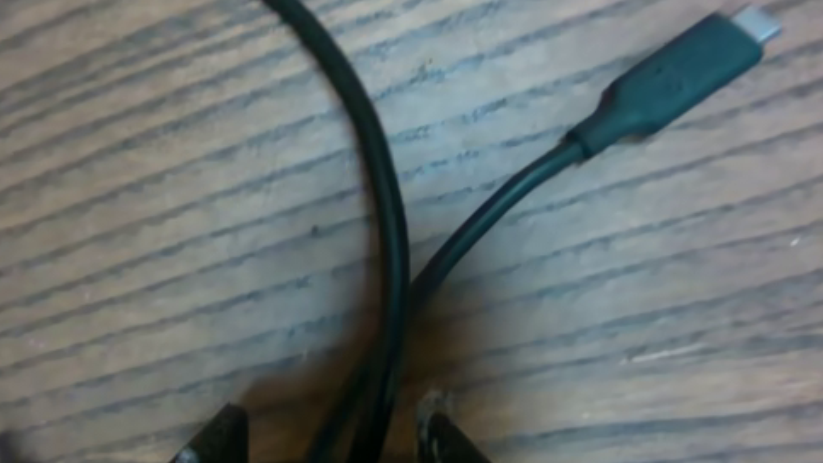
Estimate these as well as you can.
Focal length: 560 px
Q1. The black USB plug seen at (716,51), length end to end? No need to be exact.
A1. 4 centimetres

